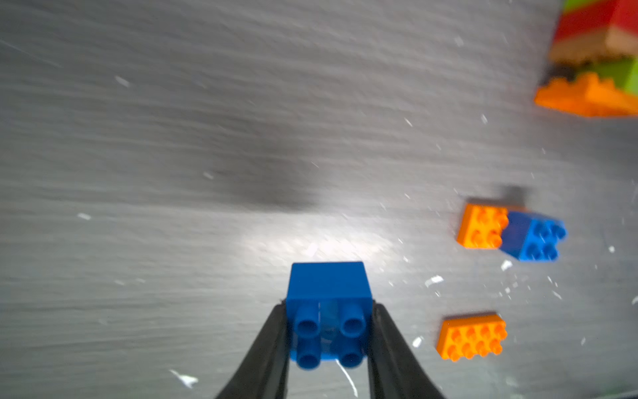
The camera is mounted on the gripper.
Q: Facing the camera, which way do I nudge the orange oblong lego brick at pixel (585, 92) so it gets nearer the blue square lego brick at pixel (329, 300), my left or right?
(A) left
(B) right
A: (B)
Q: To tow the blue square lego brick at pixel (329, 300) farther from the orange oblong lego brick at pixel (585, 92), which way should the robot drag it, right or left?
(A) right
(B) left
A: (B)
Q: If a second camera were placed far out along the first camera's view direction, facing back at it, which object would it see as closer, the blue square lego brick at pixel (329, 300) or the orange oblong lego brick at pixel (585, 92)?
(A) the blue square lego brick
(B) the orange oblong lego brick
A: (B)
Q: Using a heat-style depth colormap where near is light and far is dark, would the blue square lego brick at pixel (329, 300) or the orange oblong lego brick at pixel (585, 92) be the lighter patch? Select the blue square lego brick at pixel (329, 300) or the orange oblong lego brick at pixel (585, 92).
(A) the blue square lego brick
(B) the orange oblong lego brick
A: (A)
